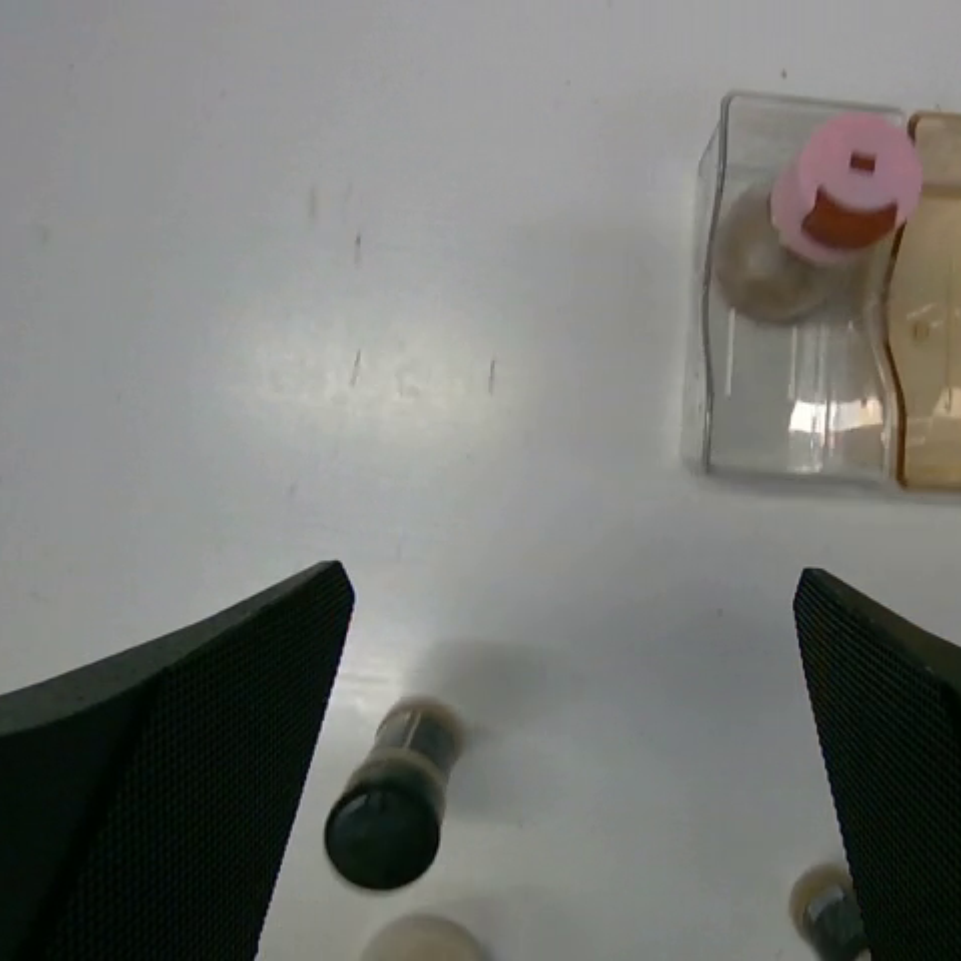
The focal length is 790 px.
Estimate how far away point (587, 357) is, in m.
0.378
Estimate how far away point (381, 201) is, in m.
0.368
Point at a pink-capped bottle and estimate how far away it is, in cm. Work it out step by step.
Position in the image: (843, 183)
Edges: (781, 176), (856, 262)
Span in the image = √((856 − 781)² + (262 − 176)²) = 114 px
Real span ≈ 4.4 cm
Depth = focal length × real span ÷ span in the image = 790 × 4.4 ÷ 114 = 30.5 cm
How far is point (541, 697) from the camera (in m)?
0.380
